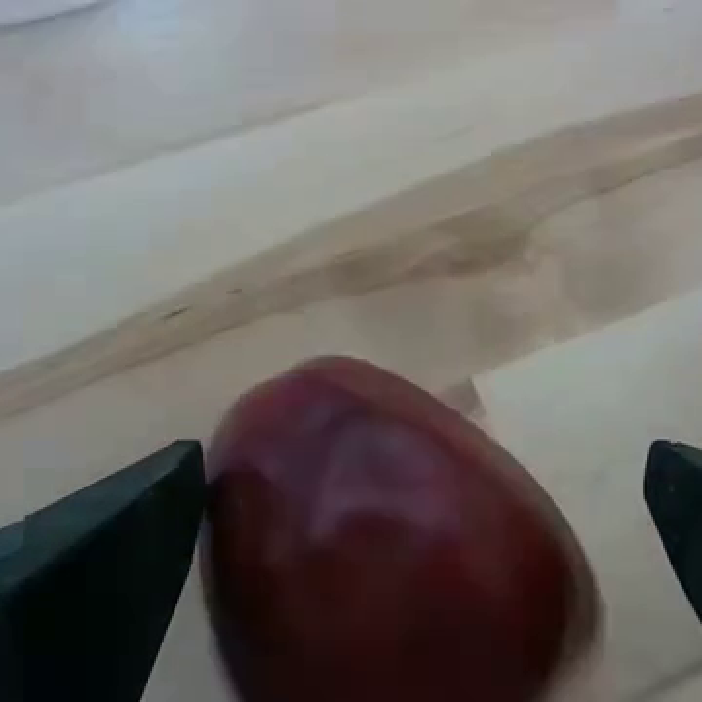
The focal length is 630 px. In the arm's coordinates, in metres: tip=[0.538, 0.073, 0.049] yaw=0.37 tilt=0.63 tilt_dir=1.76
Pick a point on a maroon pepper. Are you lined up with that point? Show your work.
Maroon pepper: at (387, 537)
Going straight down, the gripper lands at: (429, 468)
Offset right in the picture ≈ -0.008 m
Offset up in the picture ≈ -0.012 m
Picture right, in the arm's axes = (cos(yaw), sin(yaw)) = (cos(0.37), sin(0.37)) = (0.932, 0.362)
Picture up, in the arm's axes = (-sin(yaw), cos(yaw)) = (-0.362, 0.932)
Move = offset right · picture right + offset up · picture up = -0.008 · (0.932, 0.362) + (-0.012) · (-0.362, 0.932) = (-0.003, -0.014) m
New position = tip + move = (0.538, 0.073) + (-0.003, -0.014) = (0.535, 0.059) m
Distance to move = √((-0.003)² + (-0.014)²) = 0.014 m
Lined up (within 0.02 m)? 0.014 < 0.02, so yes
